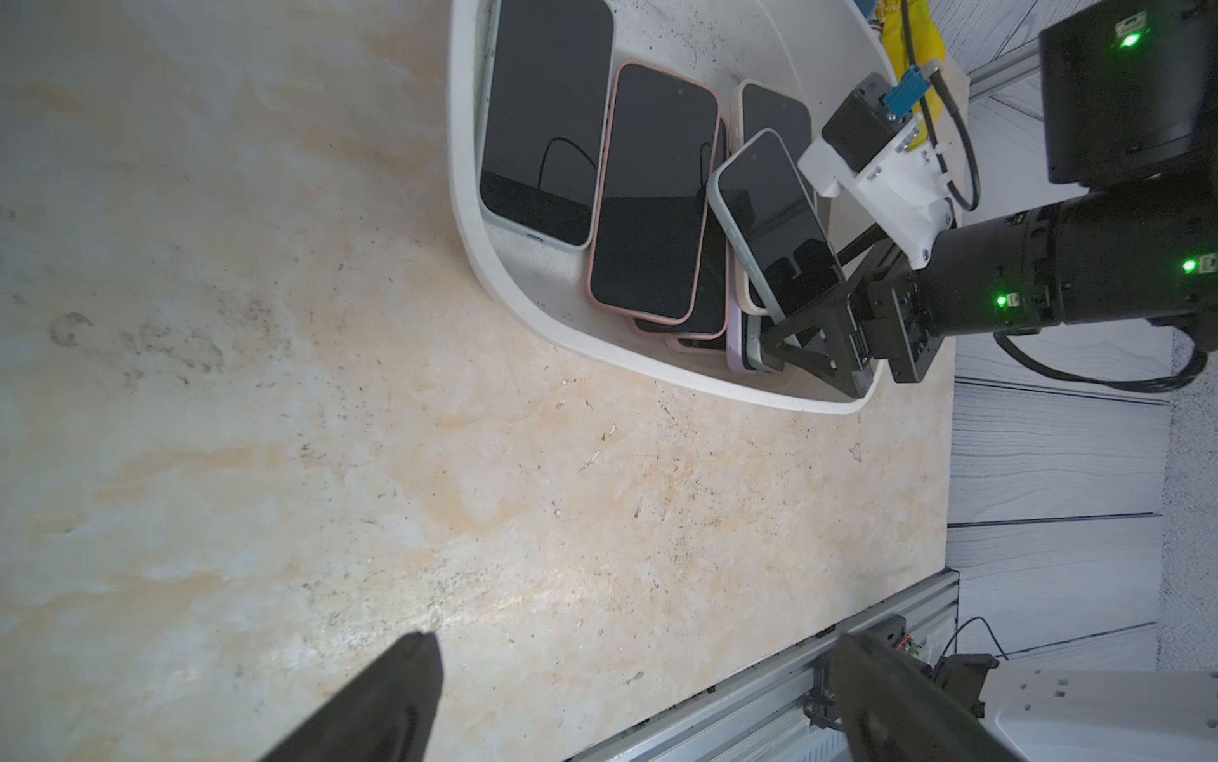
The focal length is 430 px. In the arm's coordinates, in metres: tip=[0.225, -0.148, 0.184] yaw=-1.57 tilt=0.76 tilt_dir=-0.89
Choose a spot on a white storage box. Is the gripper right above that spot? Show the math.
White storage box: at (805, 46)
Going straight down, the gripper lands at: (437, 497)
Offset right in the picture ≈ 0.271 m
Offset up in the picture ≈ 0.314 m
Picture right, in the arm's axes = (cos(yaw), sin(yaw)) = (cos(-1.57), sin(-1.57)) = (0.001, -1.000)
Picture up, in the arm's axes = (-sin(yaw), cos(yaw)) = (1.000, 0.001)
Move = offset right * picture right + offset up * picture up = 0.271 * (0.001, -1.000) + 0.314 * (1.000, 0.001) = (0.314, -0.271) m
Goal = tip + move = (0.225, -0.148) + (0.314, -0.271) = (0.539, -0.419) m
Length of the move = sqrt(0.314^2 + (-0.271)^2) = 0.415 m
Lined up (within 0.02 m)? 0.415 >= 0.02, so no
